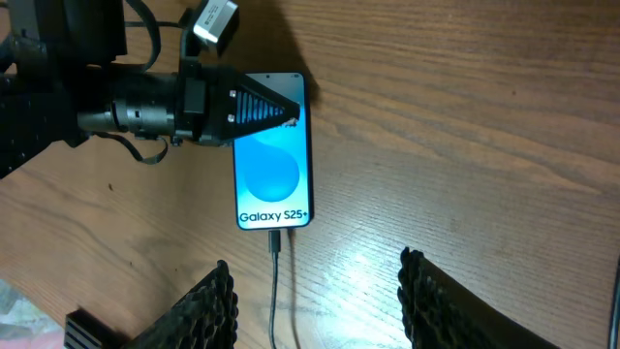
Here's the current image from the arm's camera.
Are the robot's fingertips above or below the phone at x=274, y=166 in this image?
Below
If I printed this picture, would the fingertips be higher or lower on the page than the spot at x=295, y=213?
Lower
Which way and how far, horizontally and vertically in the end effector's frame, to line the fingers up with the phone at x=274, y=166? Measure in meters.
Left: 0.033 m / down: 0.050 m
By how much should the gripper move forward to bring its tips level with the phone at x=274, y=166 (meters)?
0.208 m
